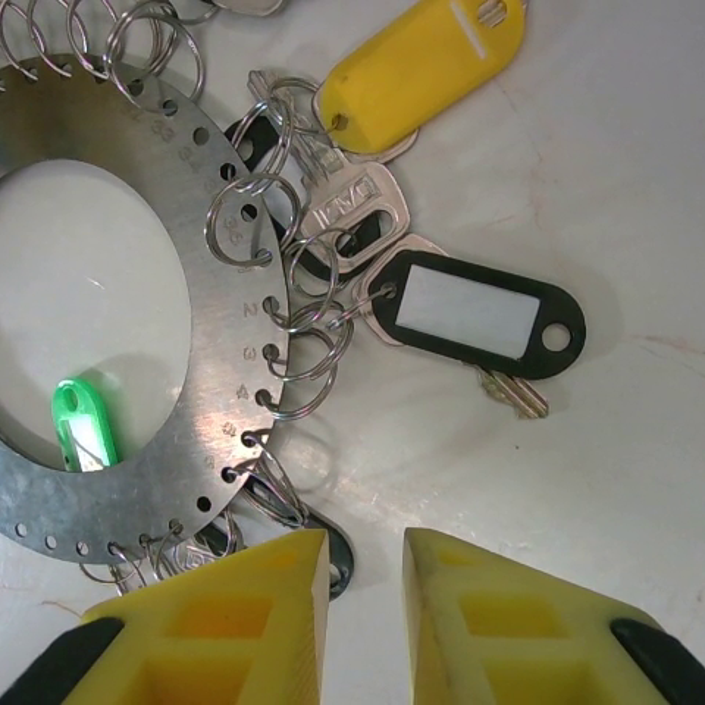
Prompt: How much is the width of the black-tagged key at (457, 309) in cm?
Response: 2.1 cm.

Prompt: Give me the longest visible dimension of the black-tagged key at (457, 309). Answer in cm.
Response: 5.0 cm.

Prompt: How far does the black-tagged key at (457, 309) lie from the point of view of this shot in cm?
Response: 13.2 cm.

Prompt: how far the green tag at (82, 425) from the black-tagged key at (457, 309)
Answer in cm.
Response: 10.9 cm.

Prompt: How far away does the green tag at (82, 425) sit from the point where this was shot in cm?
Response: 16.2 cm.

Prompt: Checking: how far is the yellow tag at (444, 47) from my camera right now in cm?
Response: 12.3 cm.

